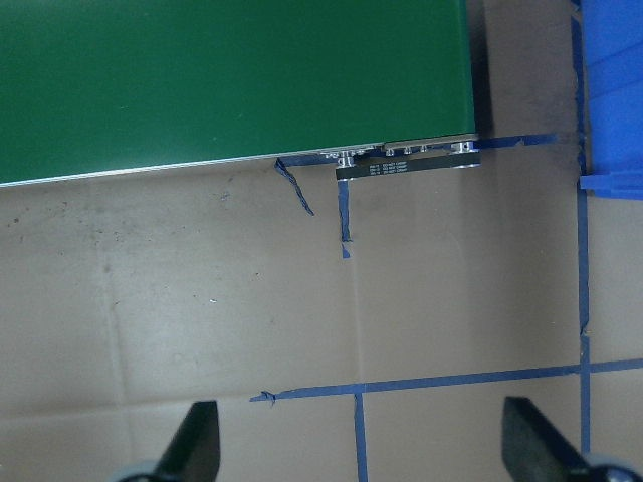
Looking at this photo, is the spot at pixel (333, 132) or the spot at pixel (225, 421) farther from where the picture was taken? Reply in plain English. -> Looks like the spot at pixel (225, 421).
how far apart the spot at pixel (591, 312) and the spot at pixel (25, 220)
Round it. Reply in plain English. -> Looks like 58 cm.
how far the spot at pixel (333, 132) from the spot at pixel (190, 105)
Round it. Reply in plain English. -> Roughly 12 cm.
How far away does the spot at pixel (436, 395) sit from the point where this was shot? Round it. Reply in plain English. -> Maybe 49 cm.
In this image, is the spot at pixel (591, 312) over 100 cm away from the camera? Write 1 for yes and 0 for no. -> 0
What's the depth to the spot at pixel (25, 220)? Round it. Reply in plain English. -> It's 47 cm away.
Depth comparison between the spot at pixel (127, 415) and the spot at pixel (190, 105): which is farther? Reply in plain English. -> Farther: the spot at pixel (127, 415)
